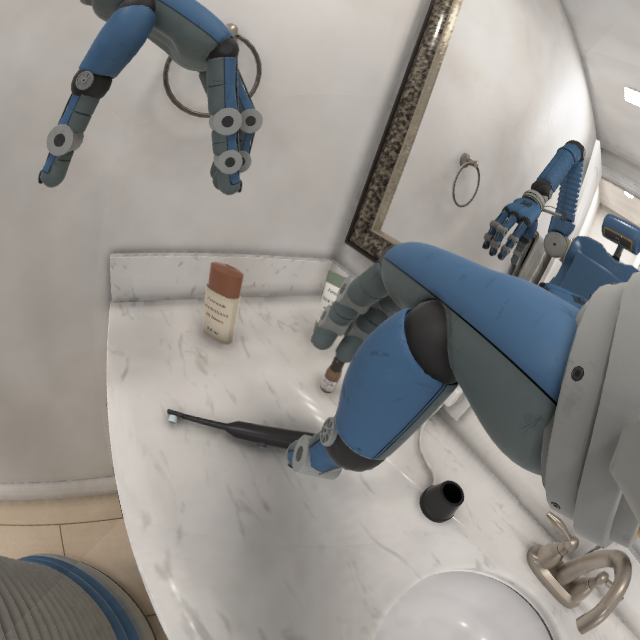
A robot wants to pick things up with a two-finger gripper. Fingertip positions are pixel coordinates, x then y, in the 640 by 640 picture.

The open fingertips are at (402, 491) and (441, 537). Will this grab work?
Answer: No

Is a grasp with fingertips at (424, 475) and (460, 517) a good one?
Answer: Yes

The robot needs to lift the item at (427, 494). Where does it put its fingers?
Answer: [[419, 491], [456, 515]]

